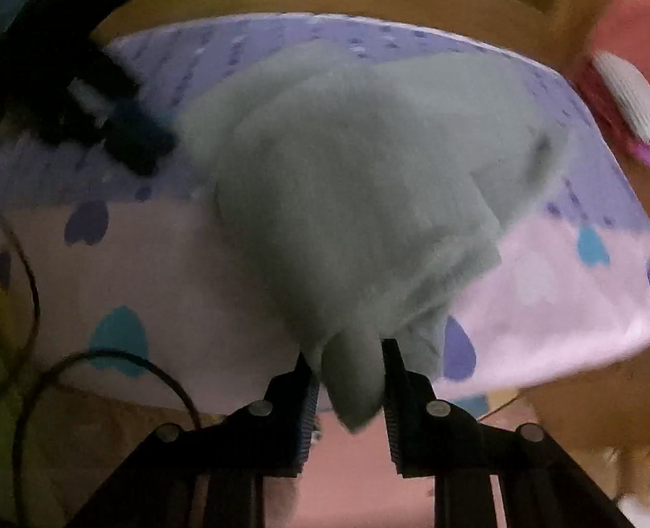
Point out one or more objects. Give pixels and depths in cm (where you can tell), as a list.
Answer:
- sheet [177,272]: 16.7 cm
- garment [352,191]

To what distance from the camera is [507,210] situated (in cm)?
18.1

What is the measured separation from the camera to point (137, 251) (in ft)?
0.562

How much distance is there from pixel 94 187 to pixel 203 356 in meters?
0.161

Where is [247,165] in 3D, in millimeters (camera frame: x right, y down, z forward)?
(-42, -53, 161)

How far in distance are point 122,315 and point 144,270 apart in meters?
0.030

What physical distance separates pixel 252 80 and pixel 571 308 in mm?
287

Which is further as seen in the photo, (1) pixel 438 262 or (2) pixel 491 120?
(2) pixel 491 120

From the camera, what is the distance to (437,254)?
5.32 inches

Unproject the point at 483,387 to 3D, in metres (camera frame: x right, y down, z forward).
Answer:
(0.089, 0.070, 0.153)

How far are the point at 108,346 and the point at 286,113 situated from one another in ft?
0.571

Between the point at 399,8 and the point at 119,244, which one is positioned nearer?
the point at 119,244

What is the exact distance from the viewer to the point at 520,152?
8.06 inches

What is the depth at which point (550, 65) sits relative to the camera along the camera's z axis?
0.341 m

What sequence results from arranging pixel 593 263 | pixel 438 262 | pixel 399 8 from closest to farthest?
pixel 438 262 < pixel 593 263 < pixel 399 8

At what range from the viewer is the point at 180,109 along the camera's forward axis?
0.219 m

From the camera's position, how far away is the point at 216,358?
0.495ft

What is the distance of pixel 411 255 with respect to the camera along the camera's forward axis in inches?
5.19
